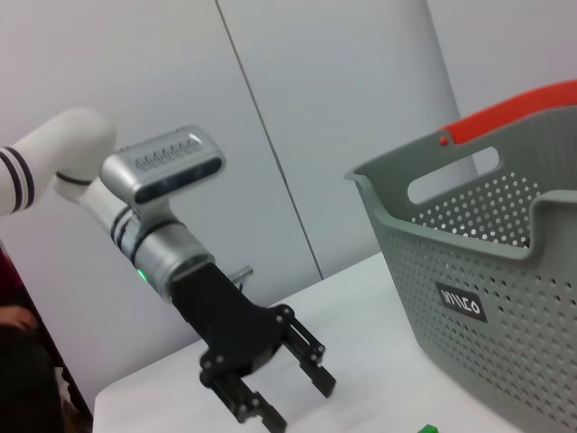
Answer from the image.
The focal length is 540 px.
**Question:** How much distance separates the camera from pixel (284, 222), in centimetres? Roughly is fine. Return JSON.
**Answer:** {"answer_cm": 86}

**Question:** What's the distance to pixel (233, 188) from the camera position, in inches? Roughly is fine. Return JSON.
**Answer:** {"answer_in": 33}

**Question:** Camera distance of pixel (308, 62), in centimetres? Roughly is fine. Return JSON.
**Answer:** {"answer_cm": 83}

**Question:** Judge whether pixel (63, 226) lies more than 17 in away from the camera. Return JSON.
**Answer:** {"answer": true}

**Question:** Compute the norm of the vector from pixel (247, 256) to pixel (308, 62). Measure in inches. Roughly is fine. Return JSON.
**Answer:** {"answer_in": 12}

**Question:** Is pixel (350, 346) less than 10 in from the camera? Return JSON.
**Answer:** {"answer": false}

